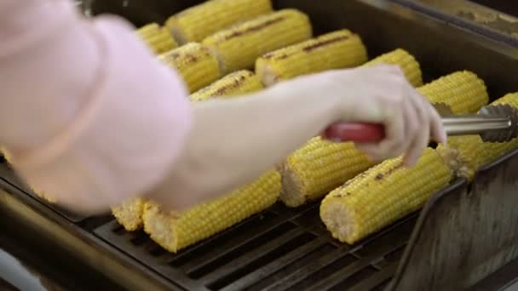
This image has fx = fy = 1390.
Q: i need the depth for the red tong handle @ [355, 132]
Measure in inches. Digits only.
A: 45.2
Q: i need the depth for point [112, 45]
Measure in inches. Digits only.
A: 39.9
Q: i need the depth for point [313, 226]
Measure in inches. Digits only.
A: 63.8
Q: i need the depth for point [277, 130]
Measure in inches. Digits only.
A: 42.4
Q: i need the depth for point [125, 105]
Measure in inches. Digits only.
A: 39.5
